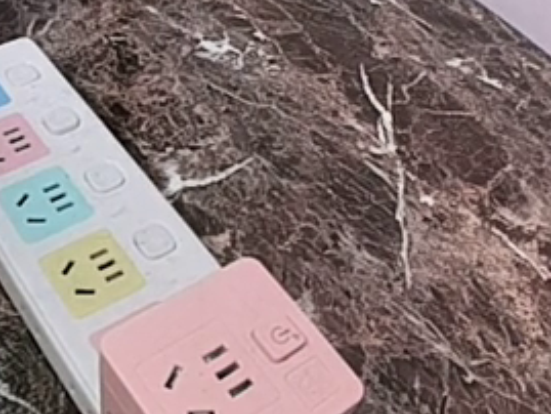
What is the distance between the camera and the pink cube socket located at (228,384)?
Answer: about 19.3 centimetres
Could you estimate how far the surface at (298,203) is from the camera?
Answer: about 36.4 centimetres
Could you tell me how far apart the surface at (355,187) and the surface at (298,203) really are?
Answer: about 3.7 centimetres
Tell which is farther away: the surface at (29,203) or the surface at (218,95).
Answer: the surface at (218,95)
What is the distance between the camera and the surface at (277,169)?
Answer: about 37.7 centimetres
